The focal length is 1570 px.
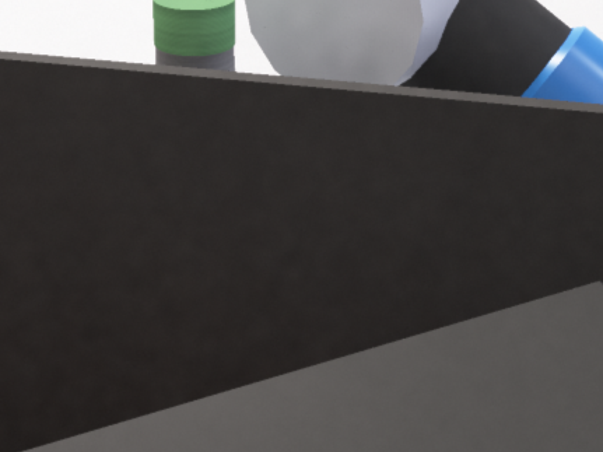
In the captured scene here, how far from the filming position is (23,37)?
1.233 m

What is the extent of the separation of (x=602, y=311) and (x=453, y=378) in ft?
0.151

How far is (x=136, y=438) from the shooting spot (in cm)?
40.1

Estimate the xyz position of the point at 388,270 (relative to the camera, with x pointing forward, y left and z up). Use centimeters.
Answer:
(53.7, -3.0, -1.5)

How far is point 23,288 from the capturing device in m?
0.575

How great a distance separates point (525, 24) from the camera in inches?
23.51

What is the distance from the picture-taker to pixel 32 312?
1.896 feet

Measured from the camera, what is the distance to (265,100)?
1.708 ft

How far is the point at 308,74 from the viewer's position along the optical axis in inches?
23.86

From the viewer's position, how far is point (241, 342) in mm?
563

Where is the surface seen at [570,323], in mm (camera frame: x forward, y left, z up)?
(418, -71, -26)

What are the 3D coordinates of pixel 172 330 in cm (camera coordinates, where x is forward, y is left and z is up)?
(56.7, 4.7, -3.8)

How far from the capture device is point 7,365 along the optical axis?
591mm
